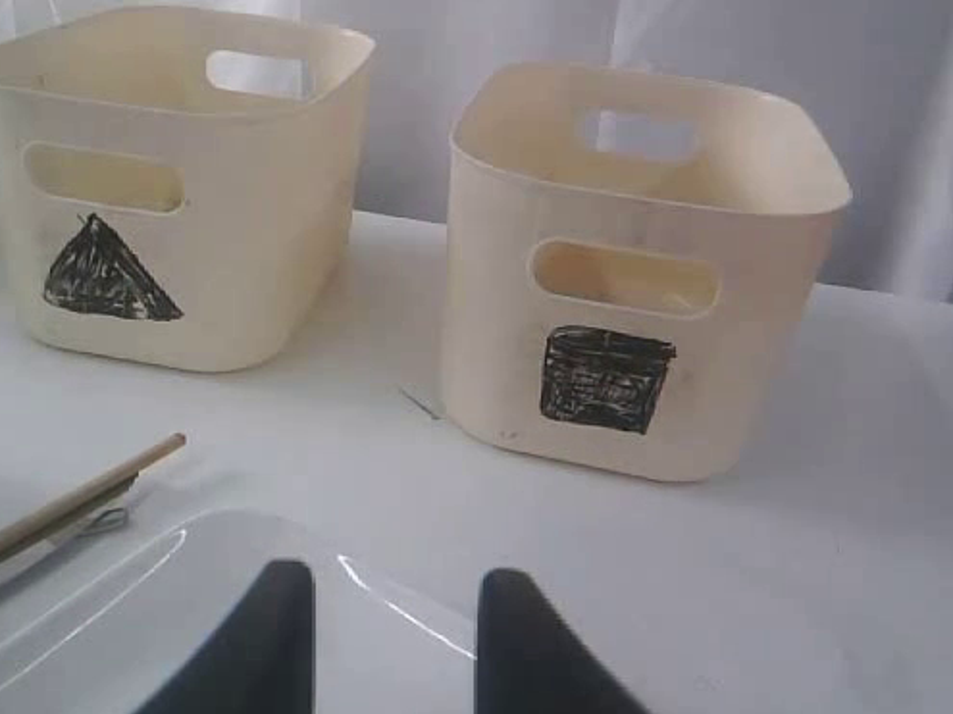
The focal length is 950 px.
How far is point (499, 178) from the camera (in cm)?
36.4
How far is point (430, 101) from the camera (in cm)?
67.4
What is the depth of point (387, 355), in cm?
51.9
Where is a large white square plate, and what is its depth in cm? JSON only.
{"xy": [114, 626], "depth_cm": 33.4}
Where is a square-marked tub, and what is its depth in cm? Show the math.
Location: (632, 204)
Edge pixels: (446, 233), (805, 305)
Size in pixels = √((805 − 446)² + (305 − 233)²) = 366 px
Actual size ≈ 14.6 cm
Distance = focal length × actual size ÷ size in pixels = 950 × 14.6 ÷ 366 = 37.9 cm
